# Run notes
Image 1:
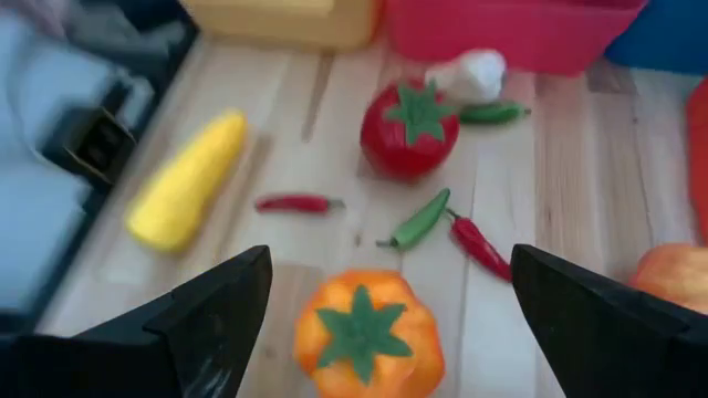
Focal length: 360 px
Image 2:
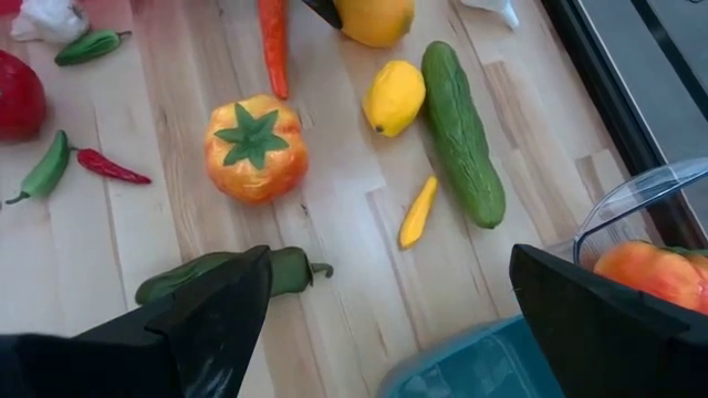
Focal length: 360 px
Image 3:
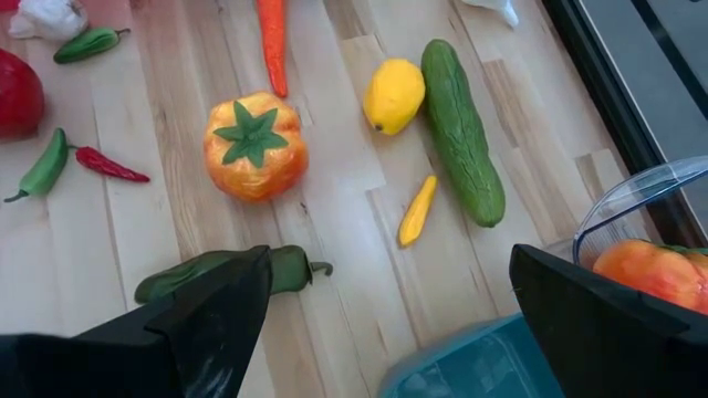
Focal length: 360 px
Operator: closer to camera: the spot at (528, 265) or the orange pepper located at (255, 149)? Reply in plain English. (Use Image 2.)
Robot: Depth-wise, of the spot at (528, 265) and the orange pepper located at (255, 149), the nearer is the spot at (528, 265).
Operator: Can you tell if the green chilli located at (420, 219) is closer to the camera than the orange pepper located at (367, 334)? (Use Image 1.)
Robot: Nope.
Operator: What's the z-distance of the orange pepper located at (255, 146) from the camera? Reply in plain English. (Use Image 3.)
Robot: The estimated depth of the orange pepper located at (255, 146) from the camera is 0.243 meters.
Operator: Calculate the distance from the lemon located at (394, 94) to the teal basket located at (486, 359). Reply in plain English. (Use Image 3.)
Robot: The segment joining the lemon located at (394, 94) and the teal basket located at (486, 359) has a length of 0.218 meters.
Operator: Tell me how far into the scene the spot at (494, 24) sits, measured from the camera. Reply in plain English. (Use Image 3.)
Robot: The spot at (494, 24) appears at a camera distance of 0.369 meters.
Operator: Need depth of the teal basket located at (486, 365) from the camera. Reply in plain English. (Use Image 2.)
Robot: From the lens, the teal basket located at (486, 365) is about 0.277 meters away.
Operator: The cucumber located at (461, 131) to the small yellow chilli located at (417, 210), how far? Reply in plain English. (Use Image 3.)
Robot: distance from the cucumber located at (461, 131) to the small yellow chilli located at (417, 210) is roughly 0.073 meters
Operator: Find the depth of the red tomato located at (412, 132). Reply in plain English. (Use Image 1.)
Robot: In camera coordinates, the red tomato located at (412, 132) has a depth of 0.225 meters.
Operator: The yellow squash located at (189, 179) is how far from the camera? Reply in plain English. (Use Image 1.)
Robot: The yellow squash located at (189, 179) lies at roughly 0.249 meters from the camera.
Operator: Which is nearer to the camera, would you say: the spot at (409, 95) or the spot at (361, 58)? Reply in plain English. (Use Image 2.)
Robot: In the depth comparison of the spot at (409, 95) and the spot at (361, 58), the closer one is the spot at (409, 95).
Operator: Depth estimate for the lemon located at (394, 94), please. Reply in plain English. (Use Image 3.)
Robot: The scene depth at the lemon located at (394, 94) is 0.285 meters.
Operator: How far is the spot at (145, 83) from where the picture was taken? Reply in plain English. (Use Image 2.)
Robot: Measured from the camera, the spot at (145, 83) is 0.314 meters away.
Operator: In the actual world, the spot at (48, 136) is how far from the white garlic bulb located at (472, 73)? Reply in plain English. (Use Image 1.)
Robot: The distance of the spot at (48, 136) from the white garlic bulb located at (472, 73) is about 0.304 meters.
